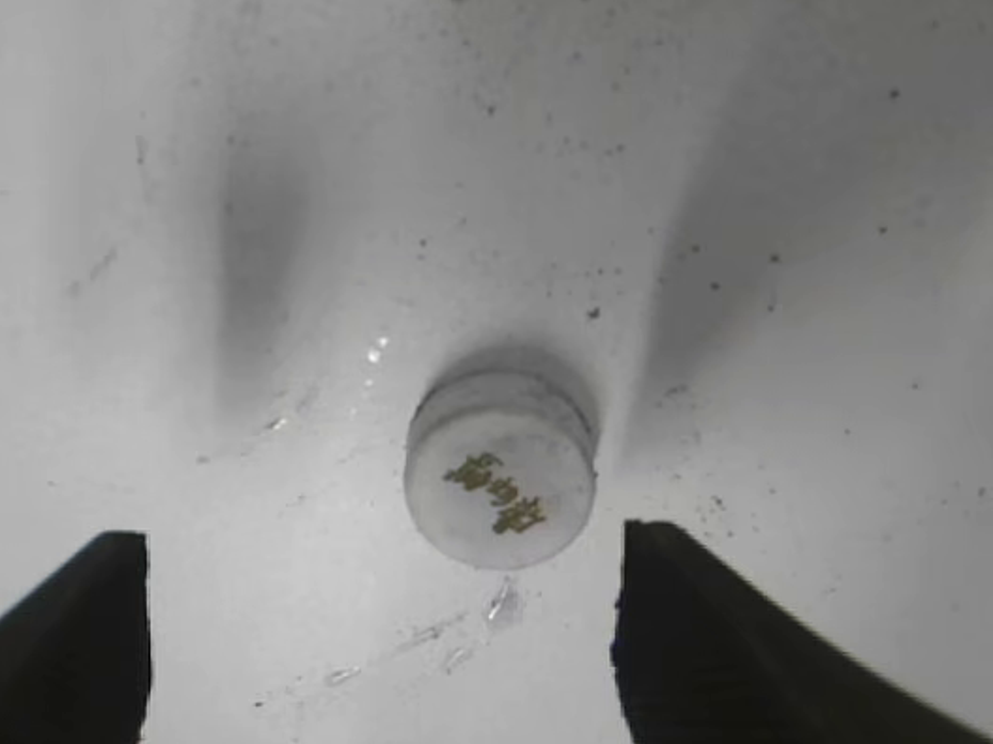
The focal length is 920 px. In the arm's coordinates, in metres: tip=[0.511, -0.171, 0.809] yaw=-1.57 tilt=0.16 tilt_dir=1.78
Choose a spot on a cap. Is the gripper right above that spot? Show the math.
Cap: at (503, 470)
Where the gripper would land: (406, 507)
Offset right in the picture ≈ 0.014 m
Offset up in the picture ≈ 0.007 m
Picture right, in the arm's axes = (cos(yaw), sin(yaw)) = (cos(-1.57), sin(-1.57)) = (0.001, -1.000)
Picture up, in the arm's axes = (-sin(yaw), cos(yaw)) = (1.000, 0.001)
Move = offset right × picture right + offset up × picture up = 0.014 × (0.001, -1.000) + 0.007 × (1.000, 0.001) = (0.007, -0.014) m
New position = tip + move = (0.511, -0.171) + (0.007, -0.014) = (0.518, -0.185) m
Distance to move = √(0.007² + (-0.014)²) = 0.016 m
Lined up (within 0.02 m)? 0.016 < 0.02, so yes
